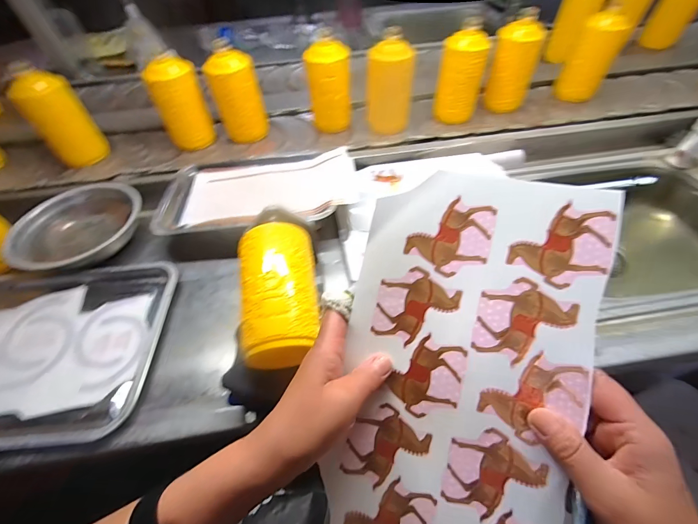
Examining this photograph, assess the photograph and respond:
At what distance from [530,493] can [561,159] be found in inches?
28.15

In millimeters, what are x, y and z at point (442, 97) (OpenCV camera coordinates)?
(206, -363, 721)

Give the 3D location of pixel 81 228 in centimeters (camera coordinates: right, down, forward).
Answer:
(-49.6, -6.1, 60.9)

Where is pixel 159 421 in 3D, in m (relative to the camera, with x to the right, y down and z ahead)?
(-0.228, 0.193, 0.395)

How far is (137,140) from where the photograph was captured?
80.5cm

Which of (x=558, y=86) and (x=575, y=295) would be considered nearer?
(x=575, y=295)

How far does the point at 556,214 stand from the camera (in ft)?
0.815

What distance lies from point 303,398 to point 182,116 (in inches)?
27.64

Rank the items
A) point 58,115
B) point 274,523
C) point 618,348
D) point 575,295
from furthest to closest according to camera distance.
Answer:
1. point 58,115
2. point 618,348
3. point 274,523
4. point 575,295

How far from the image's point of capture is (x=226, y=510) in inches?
8.64

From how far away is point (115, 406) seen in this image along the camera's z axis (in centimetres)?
40.5

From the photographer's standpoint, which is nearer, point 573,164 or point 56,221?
point 56,221

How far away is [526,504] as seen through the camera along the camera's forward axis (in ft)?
0.757

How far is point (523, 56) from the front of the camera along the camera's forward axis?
69.8cm

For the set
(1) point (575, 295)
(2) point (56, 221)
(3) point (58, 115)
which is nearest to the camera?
(1) point (575, 295)

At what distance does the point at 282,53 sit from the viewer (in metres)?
1.148

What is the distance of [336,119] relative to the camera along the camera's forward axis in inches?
29.64

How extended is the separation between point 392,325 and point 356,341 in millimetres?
33

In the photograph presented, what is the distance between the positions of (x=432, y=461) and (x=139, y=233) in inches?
24.31

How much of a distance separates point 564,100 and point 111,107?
1.228m

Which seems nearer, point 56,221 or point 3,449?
point 3,449

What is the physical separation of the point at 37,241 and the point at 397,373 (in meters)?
0.677

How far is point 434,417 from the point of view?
25.5 centimetres
